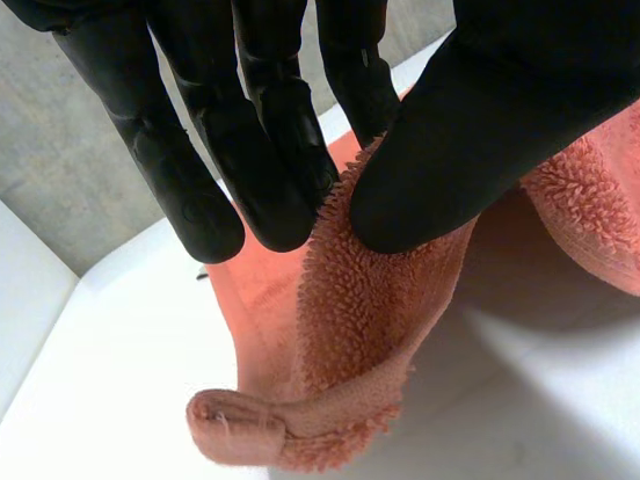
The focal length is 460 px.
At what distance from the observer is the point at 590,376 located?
0.138 metres

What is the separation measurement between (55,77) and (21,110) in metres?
0.059

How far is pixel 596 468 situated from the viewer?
0.384 feet

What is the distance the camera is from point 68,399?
13.02 inches

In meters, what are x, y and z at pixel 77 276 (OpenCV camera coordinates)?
(-0.336, 0.051, 0.636)

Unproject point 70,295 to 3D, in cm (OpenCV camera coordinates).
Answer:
(-31.8, 7.1, 58.4)

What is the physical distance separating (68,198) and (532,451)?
25.09 inches

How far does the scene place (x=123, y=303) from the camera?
43.8 cm

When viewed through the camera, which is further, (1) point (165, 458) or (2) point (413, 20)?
(2) point (413, 20)

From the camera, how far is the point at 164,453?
0.218m

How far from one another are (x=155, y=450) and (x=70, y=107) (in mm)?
501

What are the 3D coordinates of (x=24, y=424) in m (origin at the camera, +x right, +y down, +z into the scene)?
(-0.220, 0.138, 0.338)

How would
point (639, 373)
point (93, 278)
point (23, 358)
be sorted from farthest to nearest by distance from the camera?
point (93, 278), point (23, 358), point (639, 373)

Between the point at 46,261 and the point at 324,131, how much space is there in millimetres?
394

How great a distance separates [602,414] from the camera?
0.127m

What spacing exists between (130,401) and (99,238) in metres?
0.424

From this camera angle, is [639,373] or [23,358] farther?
[23,358]

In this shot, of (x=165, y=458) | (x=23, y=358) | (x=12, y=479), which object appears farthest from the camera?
(x=23, y=358)

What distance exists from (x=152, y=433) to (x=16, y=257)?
412 millimetres

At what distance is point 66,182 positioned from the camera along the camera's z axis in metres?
0.607

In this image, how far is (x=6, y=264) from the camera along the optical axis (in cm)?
51.6

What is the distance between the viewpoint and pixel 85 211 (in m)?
0.625

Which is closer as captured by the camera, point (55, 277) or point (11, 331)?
point (11, 331)
